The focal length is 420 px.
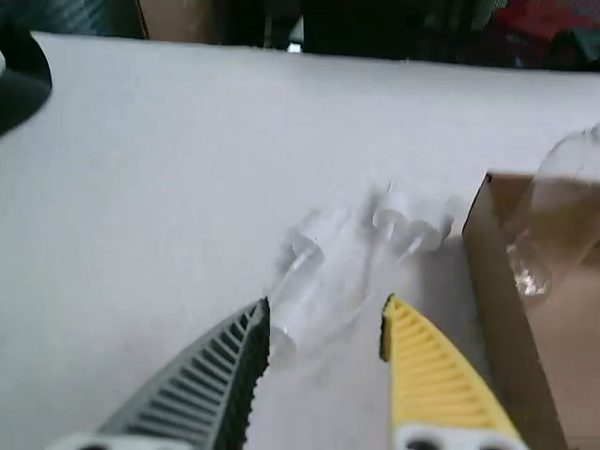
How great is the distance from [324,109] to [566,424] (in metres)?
0.294

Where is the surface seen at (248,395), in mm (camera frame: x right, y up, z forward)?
(-13, -41, 103)

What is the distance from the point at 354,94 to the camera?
406 millimetres

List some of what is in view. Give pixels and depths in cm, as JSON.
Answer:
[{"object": "spray tops", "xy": [412, 226], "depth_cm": 27.0}]

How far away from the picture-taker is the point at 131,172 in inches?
12.51

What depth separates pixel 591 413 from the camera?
210 mm

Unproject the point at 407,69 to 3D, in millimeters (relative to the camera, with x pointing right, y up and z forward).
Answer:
(110, 163, 441)

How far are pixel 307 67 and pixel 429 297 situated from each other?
11.29 inches

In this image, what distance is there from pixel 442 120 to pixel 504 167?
0.238 feet

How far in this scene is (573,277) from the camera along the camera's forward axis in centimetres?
26.4

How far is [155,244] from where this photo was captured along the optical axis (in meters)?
0.274

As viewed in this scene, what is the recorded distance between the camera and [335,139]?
0.358 m

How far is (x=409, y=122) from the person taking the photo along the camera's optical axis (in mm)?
378

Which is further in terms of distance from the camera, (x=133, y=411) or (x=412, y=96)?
(x=412, y=96)

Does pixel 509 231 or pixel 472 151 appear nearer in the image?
pixel 509 231

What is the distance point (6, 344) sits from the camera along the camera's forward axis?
8.90 inches

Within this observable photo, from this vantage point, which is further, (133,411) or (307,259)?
(307,259)

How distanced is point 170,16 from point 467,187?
4.197ft
